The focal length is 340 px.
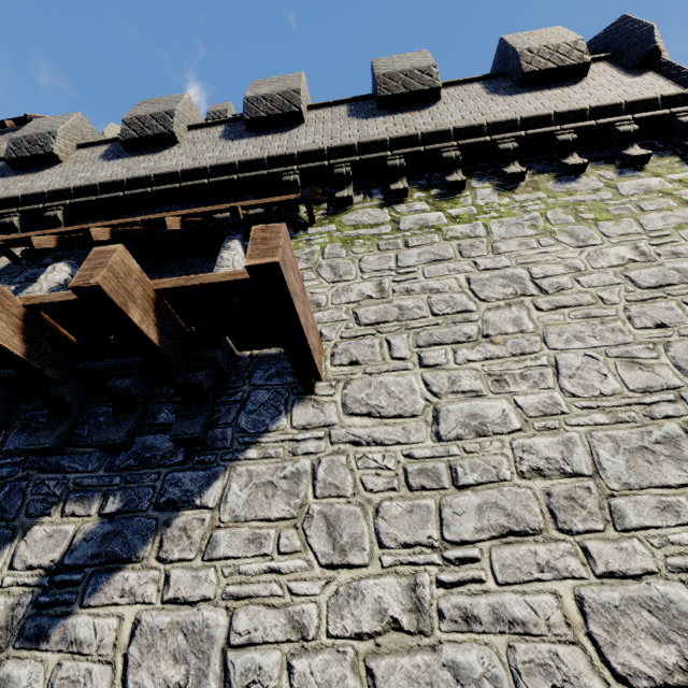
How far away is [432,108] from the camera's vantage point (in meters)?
7.29

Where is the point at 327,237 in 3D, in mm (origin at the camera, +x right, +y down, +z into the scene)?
(-282, -1809, 5816)

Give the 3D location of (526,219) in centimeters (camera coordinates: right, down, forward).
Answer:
(285, -194, 537)

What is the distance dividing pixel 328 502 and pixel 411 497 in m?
0.77

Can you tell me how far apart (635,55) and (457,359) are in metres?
8.30

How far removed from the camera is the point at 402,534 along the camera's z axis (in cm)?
300

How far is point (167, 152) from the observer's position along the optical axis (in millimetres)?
7840

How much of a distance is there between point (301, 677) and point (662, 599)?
271cm

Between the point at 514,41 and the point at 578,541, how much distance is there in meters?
9.75

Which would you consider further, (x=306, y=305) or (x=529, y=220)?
(x=529, y=220)

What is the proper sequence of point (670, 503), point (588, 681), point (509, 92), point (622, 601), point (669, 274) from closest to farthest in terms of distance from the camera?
point (588, 681) → point (622, 601) → point (670, 503) → point (669, 274) → point (509, 92)

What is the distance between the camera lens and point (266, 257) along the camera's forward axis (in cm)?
272

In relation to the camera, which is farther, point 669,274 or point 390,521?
point 669,274

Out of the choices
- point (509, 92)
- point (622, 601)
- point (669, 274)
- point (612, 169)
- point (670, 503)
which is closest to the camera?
point (622, 601)

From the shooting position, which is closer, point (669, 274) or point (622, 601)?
point (622, 601)

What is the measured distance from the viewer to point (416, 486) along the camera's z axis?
322 cm

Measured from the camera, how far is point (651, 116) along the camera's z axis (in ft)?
19.7

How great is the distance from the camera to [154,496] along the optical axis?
3510 millimetres

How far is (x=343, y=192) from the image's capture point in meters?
6.33

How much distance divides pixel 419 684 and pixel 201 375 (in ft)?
10.8

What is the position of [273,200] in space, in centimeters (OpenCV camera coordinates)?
(-118, -241, 578)

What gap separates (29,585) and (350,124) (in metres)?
8.65

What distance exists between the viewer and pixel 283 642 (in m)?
2.67
